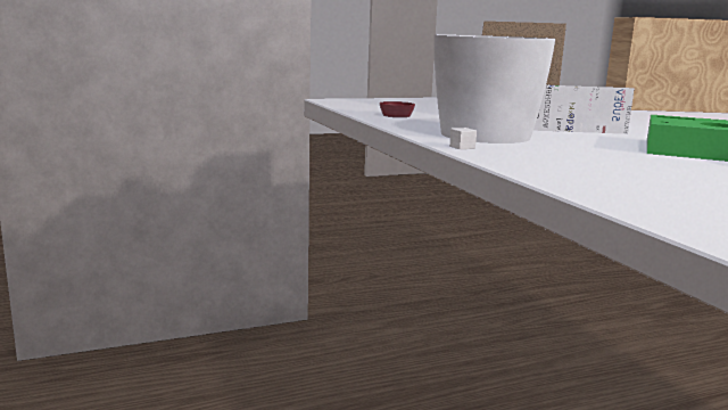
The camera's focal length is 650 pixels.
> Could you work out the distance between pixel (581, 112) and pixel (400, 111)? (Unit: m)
0.236
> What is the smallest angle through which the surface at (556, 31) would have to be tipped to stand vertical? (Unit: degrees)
30
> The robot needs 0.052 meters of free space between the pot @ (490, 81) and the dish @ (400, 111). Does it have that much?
Yes
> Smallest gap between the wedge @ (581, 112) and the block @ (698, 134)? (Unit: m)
0.056
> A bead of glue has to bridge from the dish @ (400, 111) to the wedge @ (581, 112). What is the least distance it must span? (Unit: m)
0.150
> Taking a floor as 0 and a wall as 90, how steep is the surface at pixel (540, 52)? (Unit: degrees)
86
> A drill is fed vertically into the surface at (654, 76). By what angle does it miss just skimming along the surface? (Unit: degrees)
0
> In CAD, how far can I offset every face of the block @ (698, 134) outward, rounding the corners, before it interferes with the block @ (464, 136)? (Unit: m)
0.183
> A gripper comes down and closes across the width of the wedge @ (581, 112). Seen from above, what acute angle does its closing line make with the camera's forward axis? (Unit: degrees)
2
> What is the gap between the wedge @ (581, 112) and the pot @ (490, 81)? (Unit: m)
0.020
